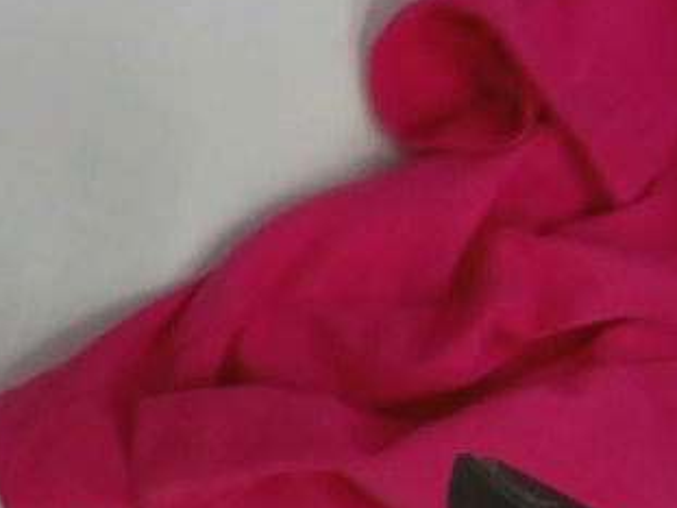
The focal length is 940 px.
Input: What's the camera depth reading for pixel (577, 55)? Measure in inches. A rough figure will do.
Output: 12
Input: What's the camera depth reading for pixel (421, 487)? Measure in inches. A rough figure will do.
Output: 10
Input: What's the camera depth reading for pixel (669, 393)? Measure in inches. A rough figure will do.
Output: 12
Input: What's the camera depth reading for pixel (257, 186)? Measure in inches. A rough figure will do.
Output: 11
